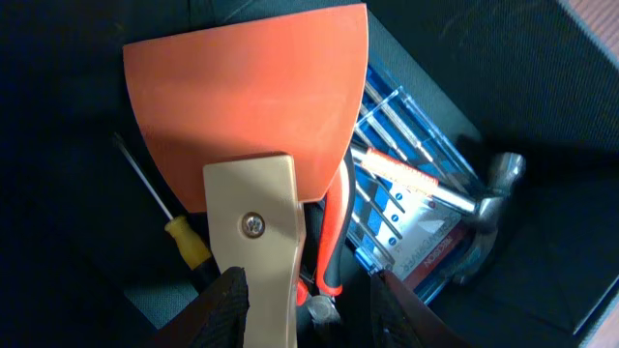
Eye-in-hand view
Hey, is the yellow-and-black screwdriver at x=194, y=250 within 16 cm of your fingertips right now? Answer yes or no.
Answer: yes
